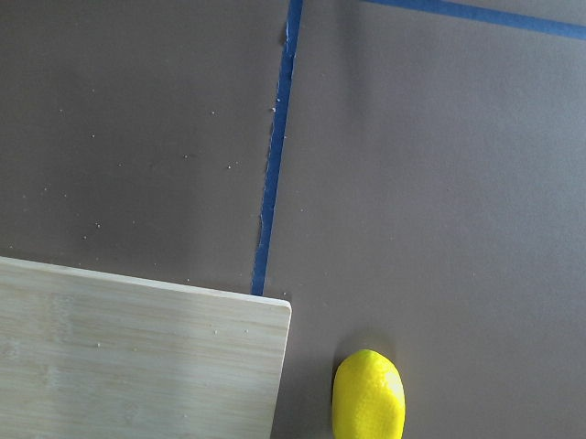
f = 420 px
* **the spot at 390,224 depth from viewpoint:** 0.342 metres
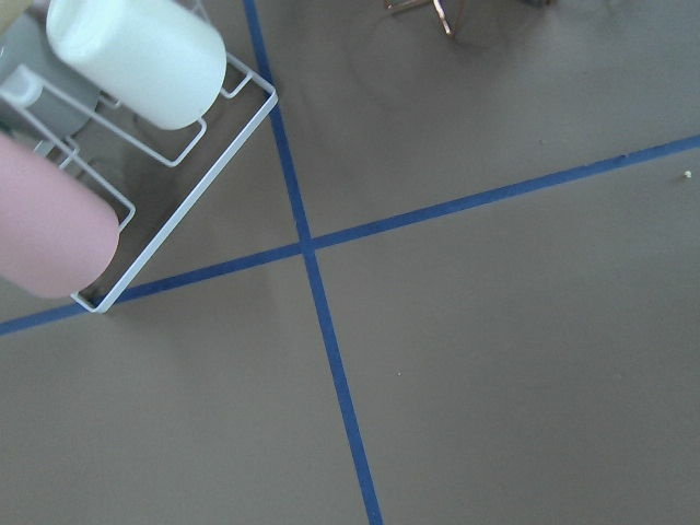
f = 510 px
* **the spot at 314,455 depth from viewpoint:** 0.382 metres
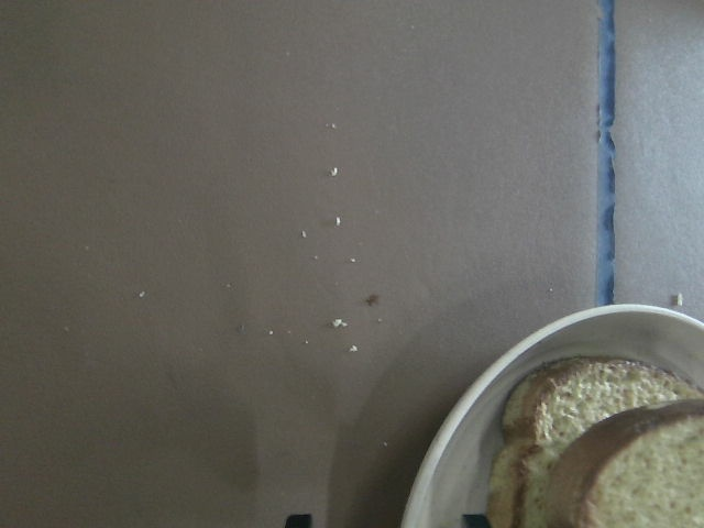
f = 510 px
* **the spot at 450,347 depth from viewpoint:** 0.204 metres
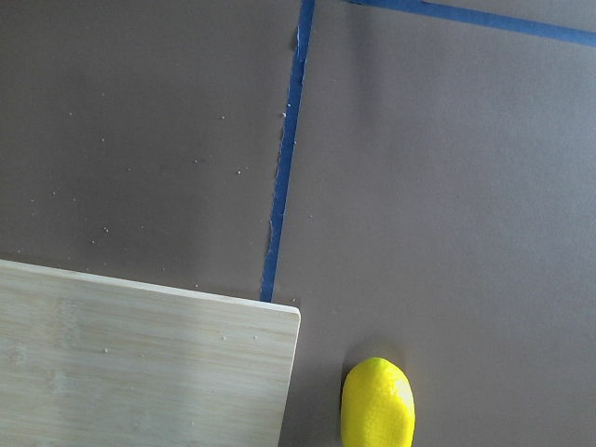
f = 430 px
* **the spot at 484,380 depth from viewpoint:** 0.361 metres
